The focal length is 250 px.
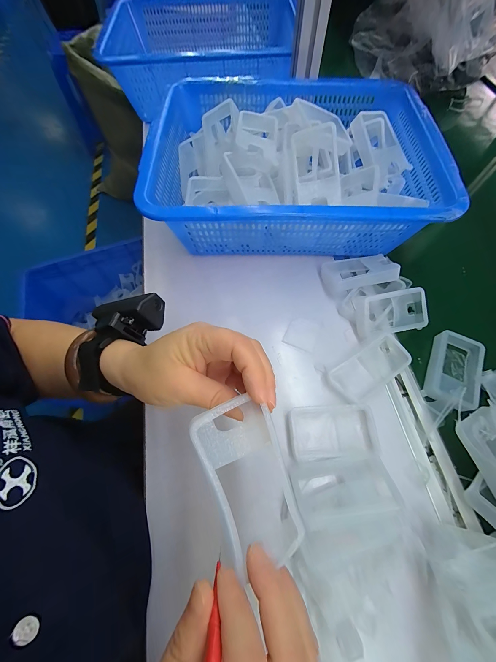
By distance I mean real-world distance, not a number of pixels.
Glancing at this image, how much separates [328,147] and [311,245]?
0.134 meters

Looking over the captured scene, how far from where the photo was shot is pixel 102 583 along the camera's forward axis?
0.571 ft

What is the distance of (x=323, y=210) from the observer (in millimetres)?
284

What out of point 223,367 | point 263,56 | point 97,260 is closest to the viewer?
point 223,367

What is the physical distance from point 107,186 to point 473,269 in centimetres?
204.1

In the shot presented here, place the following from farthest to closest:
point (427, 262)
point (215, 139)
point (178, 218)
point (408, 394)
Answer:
point (427, 262)
point (215, 139)
point (408, 394)
point (178, 218)

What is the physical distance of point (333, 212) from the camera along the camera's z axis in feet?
0.925

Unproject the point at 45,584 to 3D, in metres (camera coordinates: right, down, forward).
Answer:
(-0.116, 0.145, 0.146)

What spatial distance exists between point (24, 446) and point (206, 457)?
117 millimetres

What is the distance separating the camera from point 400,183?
0.382 m

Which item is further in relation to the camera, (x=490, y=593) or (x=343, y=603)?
(x=343, y=603)

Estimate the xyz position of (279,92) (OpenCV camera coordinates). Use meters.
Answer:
(0.051, -0.390, 0.416)

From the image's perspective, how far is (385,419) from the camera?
30.8 centimetres

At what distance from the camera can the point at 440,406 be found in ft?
0.962

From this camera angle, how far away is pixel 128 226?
5.634 ft

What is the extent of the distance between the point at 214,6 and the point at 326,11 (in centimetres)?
36.4

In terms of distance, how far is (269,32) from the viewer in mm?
626

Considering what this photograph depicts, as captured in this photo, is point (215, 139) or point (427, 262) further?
point (427, 262)

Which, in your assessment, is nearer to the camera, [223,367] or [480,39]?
[223,367]

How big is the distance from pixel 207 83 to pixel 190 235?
0.928 ft

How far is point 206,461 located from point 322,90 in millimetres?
558

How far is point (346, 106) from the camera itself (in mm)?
428

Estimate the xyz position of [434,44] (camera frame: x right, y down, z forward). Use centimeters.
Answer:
(40.6, -62.3, 55.2)
